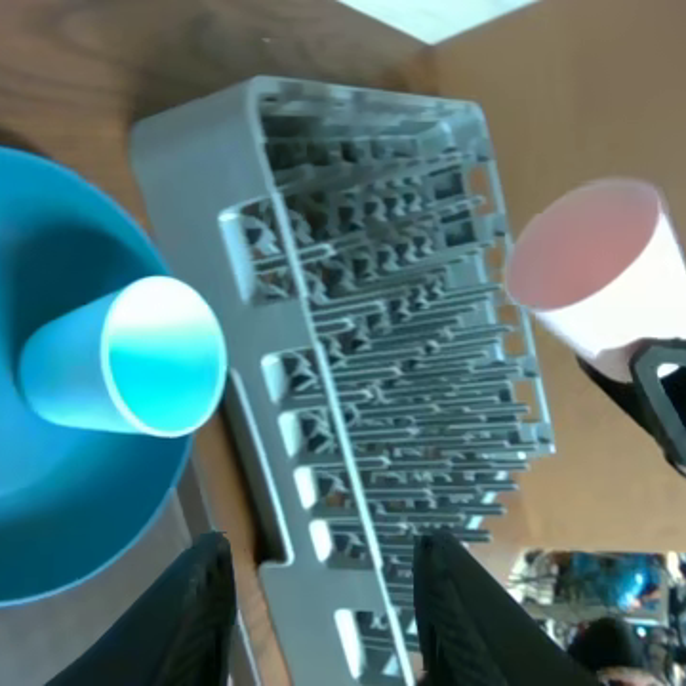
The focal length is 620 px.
How wide is the pink cup, for grasping purposes in inches? Answer: 2.6 inches
How far is the pink cup from where the picture was taken in inches? Answer: 10.5 inches
